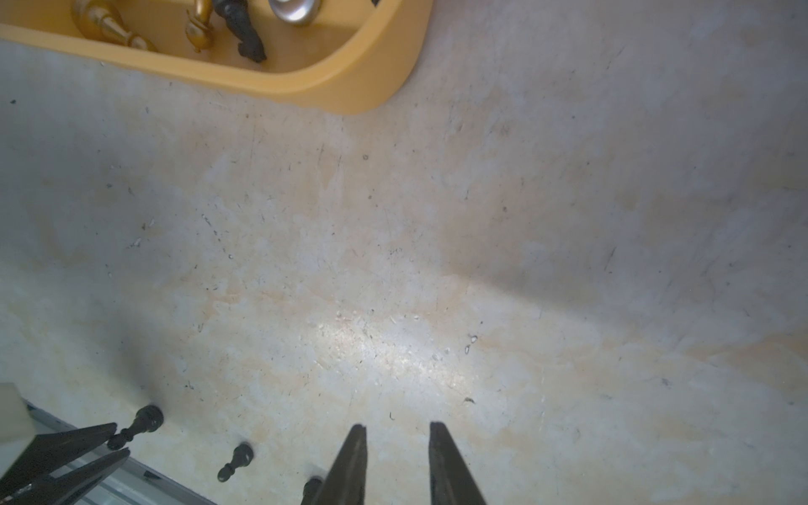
- finger-to-storage box at [350, 83] gap: 11 centimeters
